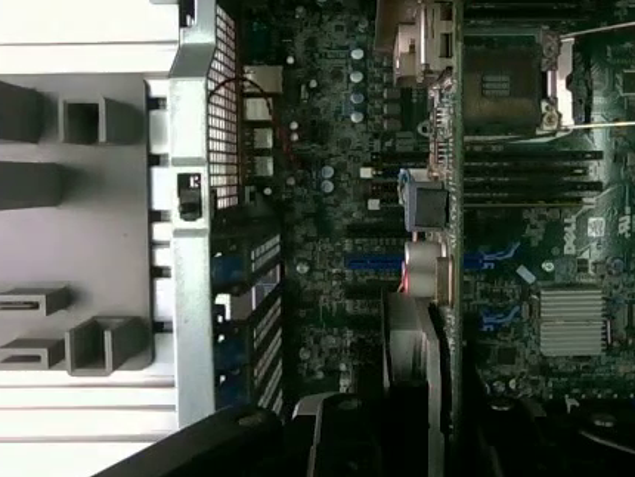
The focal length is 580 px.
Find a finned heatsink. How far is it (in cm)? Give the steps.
Position in the image: (567, 321)
Endpoints: (571, 288), (571, 356)
Apparent size = 356 − 288 = 68 px
Actual size ≈ 4.6 cm
Depth = focal length × actual size / apparent size = 580 × 4.6 / 68 = 39.2 cm
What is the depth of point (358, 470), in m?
0.084
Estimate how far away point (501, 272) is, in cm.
39.1
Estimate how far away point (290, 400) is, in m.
0.395
